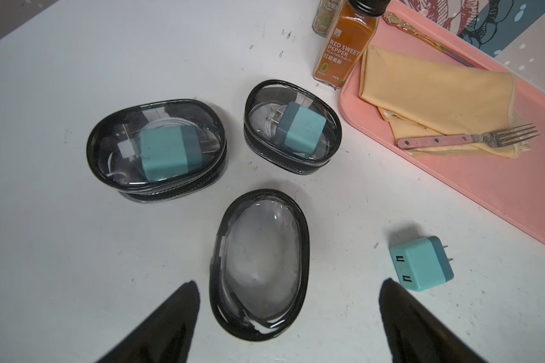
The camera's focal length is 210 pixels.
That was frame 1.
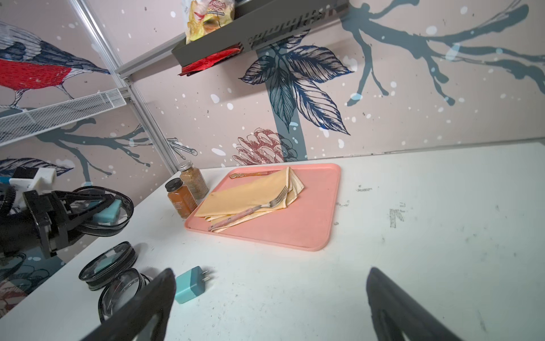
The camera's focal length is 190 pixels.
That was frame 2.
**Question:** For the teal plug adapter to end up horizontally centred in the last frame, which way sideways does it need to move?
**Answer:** right

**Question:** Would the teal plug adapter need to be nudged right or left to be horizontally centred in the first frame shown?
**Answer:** left

